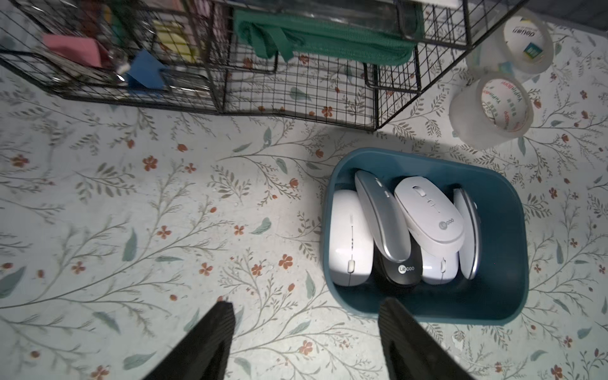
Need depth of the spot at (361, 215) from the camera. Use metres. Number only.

0.255

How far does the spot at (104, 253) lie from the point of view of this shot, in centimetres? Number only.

23.2

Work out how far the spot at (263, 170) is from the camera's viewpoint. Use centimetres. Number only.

27.6

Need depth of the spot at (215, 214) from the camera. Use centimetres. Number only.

25.8

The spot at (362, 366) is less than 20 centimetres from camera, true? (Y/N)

N.

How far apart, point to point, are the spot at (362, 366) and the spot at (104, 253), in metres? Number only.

0.320

